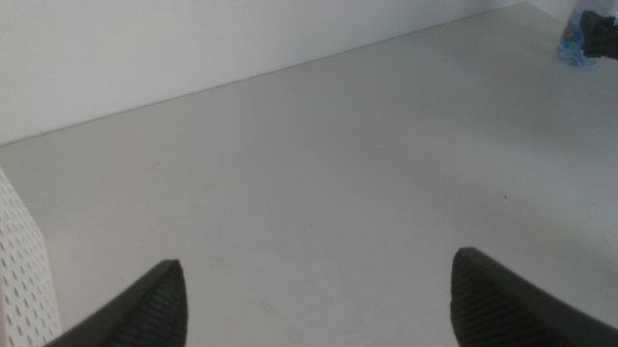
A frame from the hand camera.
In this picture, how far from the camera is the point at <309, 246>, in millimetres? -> 448 mm
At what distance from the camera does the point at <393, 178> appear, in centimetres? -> 51.0 cm
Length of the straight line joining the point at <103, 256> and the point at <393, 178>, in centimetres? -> 32.2 cm
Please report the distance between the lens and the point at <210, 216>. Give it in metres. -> 0.476 m
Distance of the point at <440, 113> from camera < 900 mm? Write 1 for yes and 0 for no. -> 1
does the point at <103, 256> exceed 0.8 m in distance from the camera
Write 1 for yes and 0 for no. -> 0
